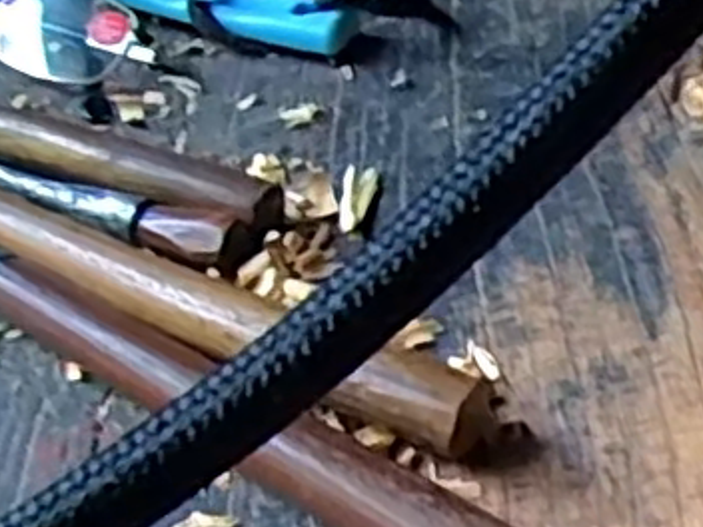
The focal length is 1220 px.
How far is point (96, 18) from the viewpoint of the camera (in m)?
0.397

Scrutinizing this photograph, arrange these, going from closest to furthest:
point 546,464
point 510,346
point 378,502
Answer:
point 378,502, point 546,464, point 510,346

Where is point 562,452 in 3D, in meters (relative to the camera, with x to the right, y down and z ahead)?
(0.046, 0.041, 0.266)

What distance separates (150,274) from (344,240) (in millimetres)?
55

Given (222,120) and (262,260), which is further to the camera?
(222,120)

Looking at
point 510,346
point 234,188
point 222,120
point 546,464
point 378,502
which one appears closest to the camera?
point 378,502

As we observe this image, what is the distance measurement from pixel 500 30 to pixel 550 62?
0.023 m

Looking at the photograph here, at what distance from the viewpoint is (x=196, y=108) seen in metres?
0.379

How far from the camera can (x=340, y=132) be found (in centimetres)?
36.2

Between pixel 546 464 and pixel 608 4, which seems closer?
pixel 546 464

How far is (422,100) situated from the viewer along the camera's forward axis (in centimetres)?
37.2

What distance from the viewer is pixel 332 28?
386mm

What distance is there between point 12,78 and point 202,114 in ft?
0.218

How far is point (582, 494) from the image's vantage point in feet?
0.842

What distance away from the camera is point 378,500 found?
23.8 cm

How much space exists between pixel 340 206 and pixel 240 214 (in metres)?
0.031

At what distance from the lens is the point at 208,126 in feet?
1.213

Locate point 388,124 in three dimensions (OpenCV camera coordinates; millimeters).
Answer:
(11, -42, 364)

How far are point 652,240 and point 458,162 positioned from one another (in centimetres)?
6.2

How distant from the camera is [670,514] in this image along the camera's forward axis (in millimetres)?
251

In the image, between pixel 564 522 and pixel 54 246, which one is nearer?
pixel 564 522

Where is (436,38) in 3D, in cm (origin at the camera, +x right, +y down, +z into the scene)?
(2.8, -7.4, 39.7)

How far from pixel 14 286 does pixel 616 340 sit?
14.6 centimetres
